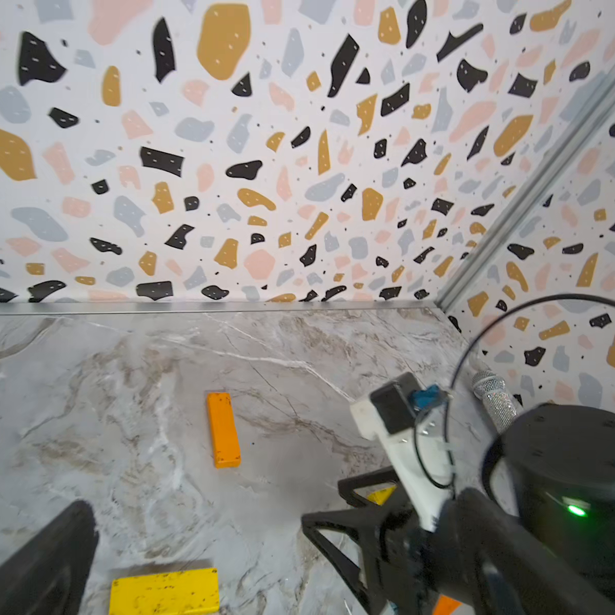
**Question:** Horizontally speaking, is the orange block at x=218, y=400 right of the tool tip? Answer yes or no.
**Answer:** No.

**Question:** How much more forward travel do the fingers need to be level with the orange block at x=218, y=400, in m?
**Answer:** 0.281 m.

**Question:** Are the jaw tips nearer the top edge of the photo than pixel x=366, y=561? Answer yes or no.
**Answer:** Yes.

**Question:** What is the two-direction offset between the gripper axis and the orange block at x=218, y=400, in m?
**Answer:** 0.054 m to the left, 0.192 m down.

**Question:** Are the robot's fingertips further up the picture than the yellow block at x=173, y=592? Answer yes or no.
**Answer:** Yes.

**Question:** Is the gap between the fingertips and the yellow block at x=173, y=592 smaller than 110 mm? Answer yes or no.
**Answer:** No.

